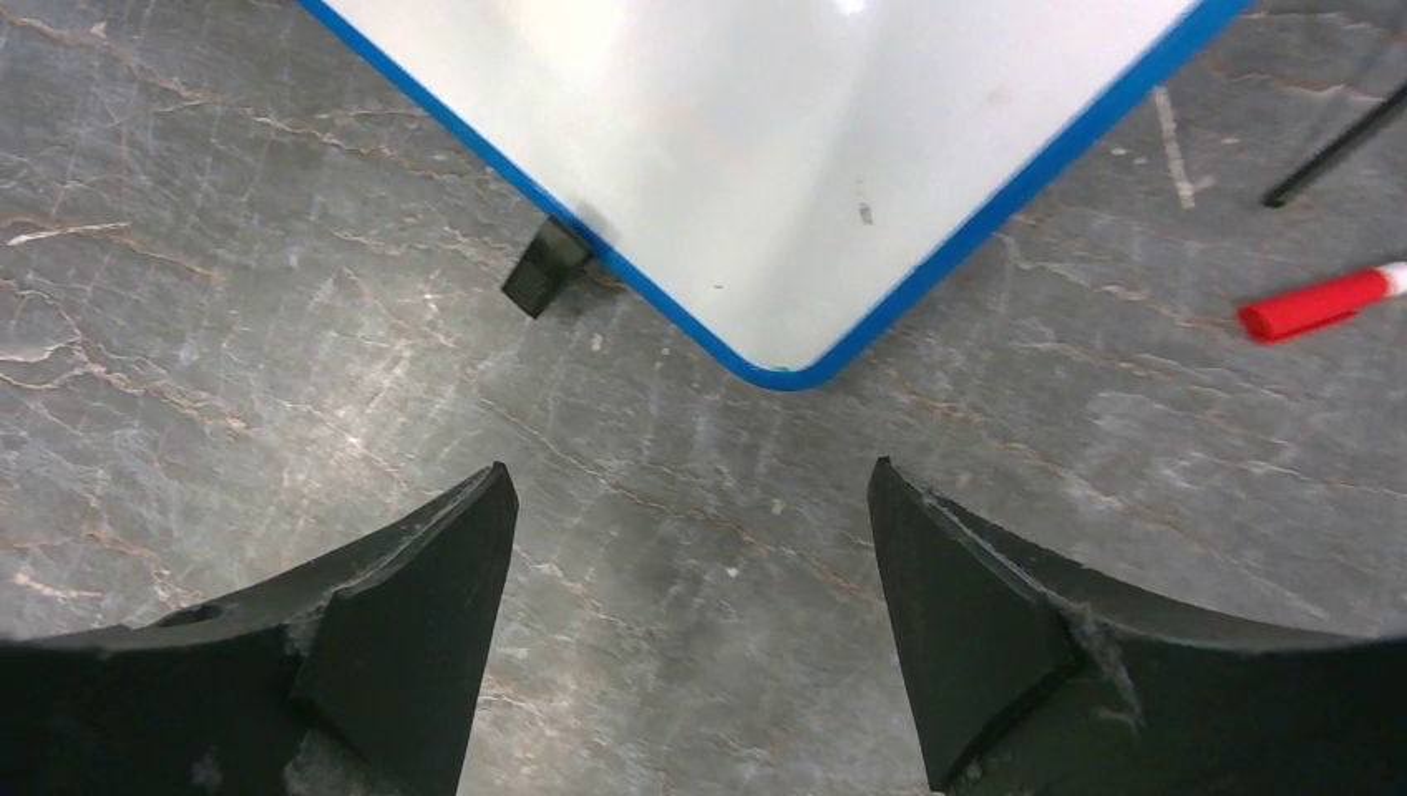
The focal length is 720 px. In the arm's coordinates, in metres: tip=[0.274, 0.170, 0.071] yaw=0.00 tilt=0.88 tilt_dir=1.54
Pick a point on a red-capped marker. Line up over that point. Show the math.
Red-capped marker: at (1306, 310)
Going straight down, the gripper lands at: (685, 454)
Error right in the picture ≈ 0.187 m
Error up in the picture ≈ 0.044 m
Picture right, in the arm's axes = (cos(yaw), sin(yaw)) = (cos(0.00), sin(0.00)) = (1.000, 0.000)
Picture up, in the arm's axes = (-sin(yaw), cos(yaw)) = (0.000, 1.000)
Move = error right × picture right + error up × picture up = 0.187 × (1.000, 0.000) + 0.044 × (0.000, 1.000) = (0.187, 0.044) m
Goal = tip + move = (0.274, 0.170) + (0.187, 0.044) = (0.461, 0.214) m
Distance to move = √(0.187² + 0.044²) = 0.192 m
Already lined up (within 0.02 m)? 0.192 ≥ 0.02, so no
